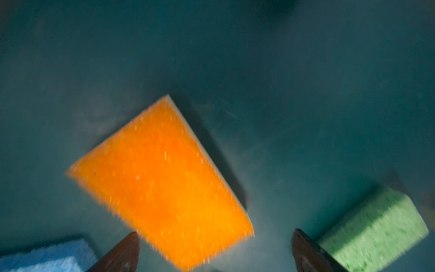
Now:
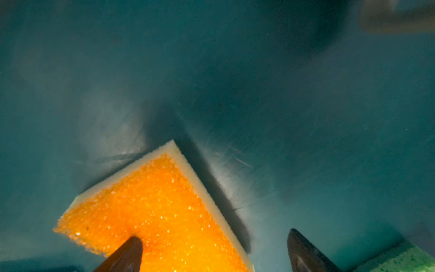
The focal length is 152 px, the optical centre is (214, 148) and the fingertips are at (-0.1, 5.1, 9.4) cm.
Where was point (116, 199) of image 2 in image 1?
[120, 149]
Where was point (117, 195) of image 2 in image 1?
[121, 145]
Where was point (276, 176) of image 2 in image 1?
[260, 127]
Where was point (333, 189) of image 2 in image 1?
[311, 137]
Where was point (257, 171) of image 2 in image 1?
[243, 122]
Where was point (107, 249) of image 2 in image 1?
[110, 200]
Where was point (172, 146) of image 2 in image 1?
[168, 100]
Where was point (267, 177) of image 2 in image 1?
[253, 128]
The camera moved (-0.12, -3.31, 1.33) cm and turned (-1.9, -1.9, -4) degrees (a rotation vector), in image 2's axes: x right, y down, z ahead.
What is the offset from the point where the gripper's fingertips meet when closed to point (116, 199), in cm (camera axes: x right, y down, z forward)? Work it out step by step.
In image 1: (120, 149)
Lens distortion: small
Without the rotation = (120, 149) rotated by (1.9, 1.9, 4) degrees = (127, 138)
Shift in y = 138 − 199 = -61 px
Pixels from centre = 138 − 148 = -10 px
Depth = (focal length × move down − pixels from centre × move ahead) ÷ shift = (152 × (-3.31) − (-10) × 1.33) ÷ (-61) = (-503.12 − (-13.3)) ÷ (-61) = -489.82 ÷ (-61) = 8.0 cm
Right of the camera ≈ -5.2 cm
Down from the camera ≈ 2.5 cm
Offset = (right, down, depth) − fingertips = (-5.2, 2.5, 8.0) − (-0.1, 5.1, 9.4) = (-5.1, -2.6, -1.4) cm
Is that point where the fingertips would close? no
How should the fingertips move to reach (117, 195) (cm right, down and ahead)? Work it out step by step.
In image 1: (121, 145)
Lens distortion: small
Without the rotation = (121, 145) rotated by (1.9, 1.9, 4) degrees = (128, 134)
Shift in y = 134 − 195 = -61 px
Pixels from centre = 134 − 148 = -14 px
Depth = (focal length × move down − pixels from centre × move ahead) ÷ shift = (152 × (-3.31) − (-14) × 1.33) ÷ (-61) = (-503.12 − (-18.62)) ÷ (-61) = -484.5 ÷ (-61) = 7.9 cm
Right of the camera ≈ -5.1 cm
Down from the camera ≈ 2.3 cm
Offset = (right, down, depth) − fingertips = (-5.1, 2.3, 7.9) − (-0.1, 5.1, 9.4) = (-5.0, -2.8, -1.5) cm
Is that point where the fingertips would close? no
